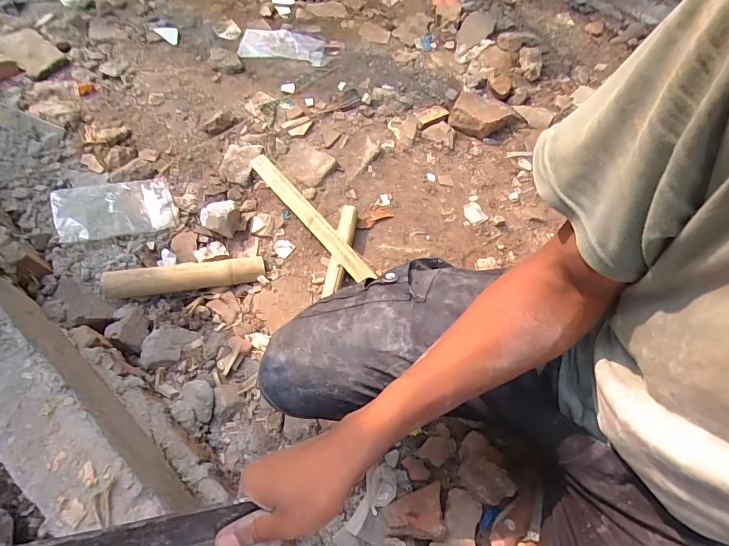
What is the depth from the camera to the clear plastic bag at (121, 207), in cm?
81.7
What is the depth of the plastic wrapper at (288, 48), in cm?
117.8
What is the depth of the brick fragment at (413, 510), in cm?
60.8
